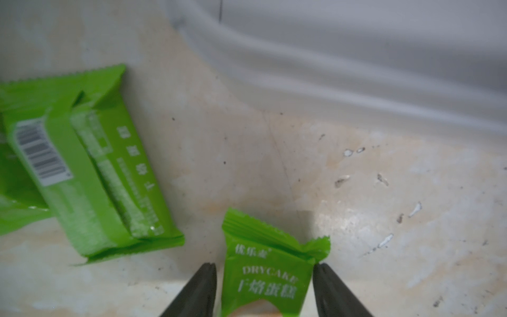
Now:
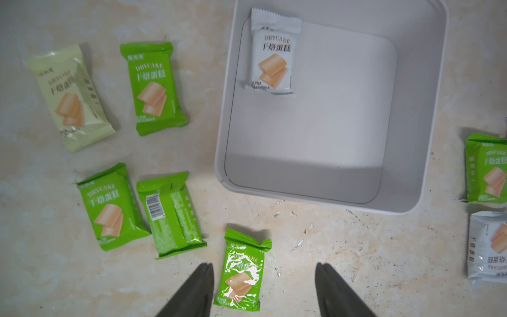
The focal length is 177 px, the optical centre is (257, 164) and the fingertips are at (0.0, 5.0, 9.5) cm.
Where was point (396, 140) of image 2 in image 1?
out of view
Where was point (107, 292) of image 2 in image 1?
[13, 306]
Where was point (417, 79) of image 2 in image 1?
out of view
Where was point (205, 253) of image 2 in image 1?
[186, 252]
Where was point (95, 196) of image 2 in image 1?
out of view
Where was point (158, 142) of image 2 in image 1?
out of view
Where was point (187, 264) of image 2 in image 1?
[151, 270]
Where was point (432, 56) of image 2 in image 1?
out of view
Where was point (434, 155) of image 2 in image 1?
out of view
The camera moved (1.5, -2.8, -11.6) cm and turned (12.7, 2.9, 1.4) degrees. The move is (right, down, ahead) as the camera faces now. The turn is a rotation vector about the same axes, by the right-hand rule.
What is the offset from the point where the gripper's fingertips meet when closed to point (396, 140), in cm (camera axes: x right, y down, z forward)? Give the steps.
Same point in image 1: out of view, so can't triangulate
Depth by eye ≈ 19.0 cm
Right of the camera ≈ 14.9 cm
Down from the camera ≈ -2.4 cm
Offset = (right, down, depth) - fingertips = (14.9, -2.4, 19.0) - (0.0, 5.0, 9.5) = (14.9, -7.4, 9.5) cm
Between the fingers? no
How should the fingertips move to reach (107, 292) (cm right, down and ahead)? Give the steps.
Same point in image 1: (13, 306)
Lens distortion: small, but non-square pixels can throw off triangulation
Depth by eye ≈ 19.3 cm
Right of the camera ≈ -16.4 cm
Down from the camera ≈ 13.0 cm
Offset = (right, down, depth) - fingertips = (-16.4, 13.0, 19.3) - (0.0, 5.0, 9.5) = (-16.4, 8.0, 9.8) cm
Between the fingers? no
